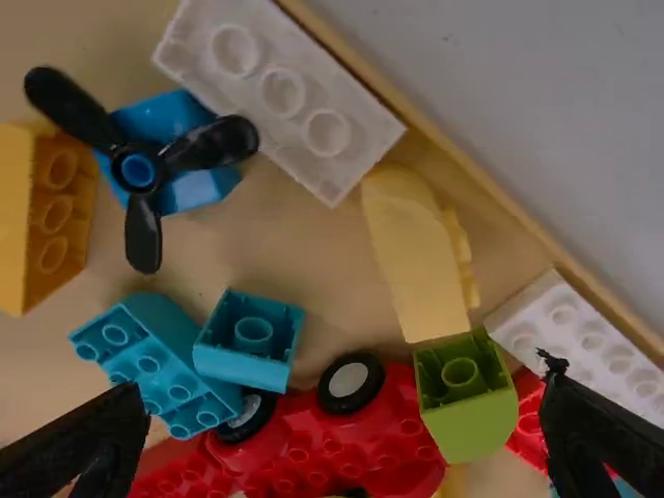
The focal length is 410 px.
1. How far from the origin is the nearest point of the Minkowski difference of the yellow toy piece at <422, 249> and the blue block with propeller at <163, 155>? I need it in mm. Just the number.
29
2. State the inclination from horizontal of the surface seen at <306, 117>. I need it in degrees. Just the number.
5
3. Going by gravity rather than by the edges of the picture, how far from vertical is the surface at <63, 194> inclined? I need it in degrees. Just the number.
2
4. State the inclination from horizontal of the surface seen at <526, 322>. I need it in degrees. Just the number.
12
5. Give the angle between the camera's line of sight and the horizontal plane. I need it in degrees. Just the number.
63
